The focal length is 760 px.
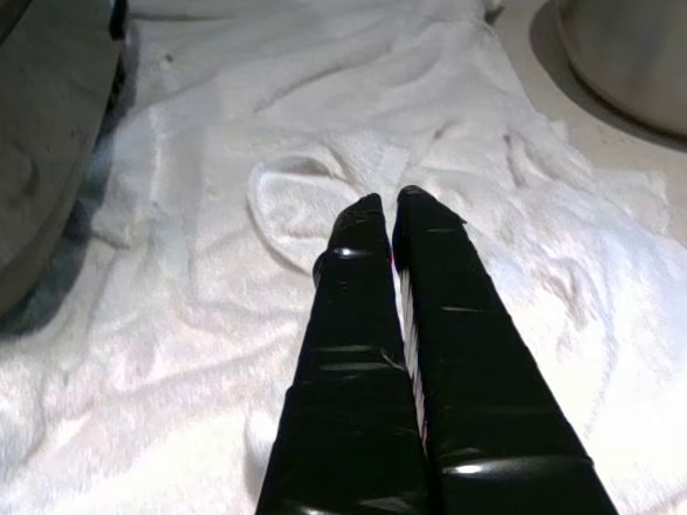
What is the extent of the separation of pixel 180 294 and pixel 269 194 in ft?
0.278

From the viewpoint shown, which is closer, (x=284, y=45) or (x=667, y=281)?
(x=667, y=281)

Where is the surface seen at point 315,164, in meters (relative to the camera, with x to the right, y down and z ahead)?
(-0.018, -0.058, 0.468)

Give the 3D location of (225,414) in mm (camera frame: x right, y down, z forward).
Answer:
(-56, 74, 354)

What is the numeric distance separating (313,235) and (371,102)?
153 millimetres

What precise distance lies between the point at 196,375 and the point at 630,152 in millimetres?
338

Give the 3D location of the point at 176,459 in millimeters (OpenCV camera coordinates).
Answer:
(-76, 91, 339)

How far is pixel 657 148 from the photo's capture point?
1.721 feet

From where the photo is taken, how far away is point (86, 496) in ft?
1.075

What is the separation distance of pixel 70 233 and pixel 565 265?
28.2cm

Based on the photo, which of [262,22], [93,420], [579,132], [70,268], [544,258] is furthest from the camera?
[262,22]

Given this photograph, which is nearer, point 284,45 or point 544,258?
point 544,258

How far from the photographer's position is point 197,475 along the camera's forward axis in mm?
335

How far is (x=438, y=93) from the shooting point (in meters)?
0.548

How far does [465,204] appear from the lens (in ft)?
1.426

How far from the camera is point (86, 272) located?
42.3 cm

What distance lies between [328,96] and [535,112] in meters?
0.150

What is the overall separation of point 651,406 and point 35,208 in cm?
30.1

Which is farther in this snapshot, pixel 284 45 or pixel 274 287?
pixel 284 45

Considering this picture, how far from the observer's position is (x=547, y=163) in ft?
1.527

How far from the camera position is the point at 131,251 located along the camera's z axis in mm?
420

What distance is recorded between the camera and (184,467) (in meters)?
0.337

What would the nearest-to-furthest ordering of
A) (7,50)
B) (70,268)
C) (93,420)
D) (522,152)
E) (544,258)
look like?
(7,50) → (93,420) → (544,258) → (70,268) → (522,152)
